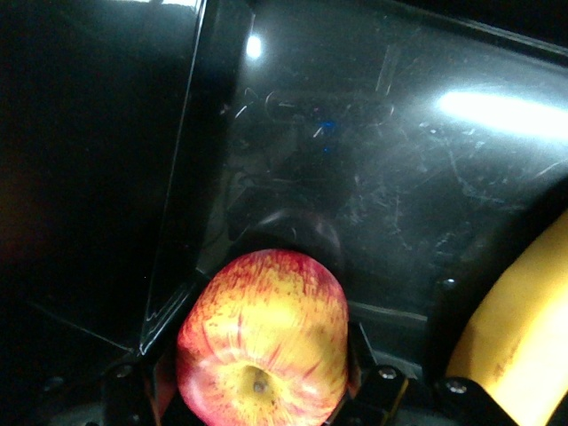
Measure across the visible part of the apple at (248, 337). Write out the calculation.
Actual size: about 6.5 cm
Edges: (177, 337), (346, 337)
Size in the image = 346 - 177 = 169 px
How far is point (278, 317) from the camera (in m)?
0.121
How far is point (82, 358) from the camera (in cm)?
15.1
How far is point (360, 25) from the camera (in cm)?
14.1
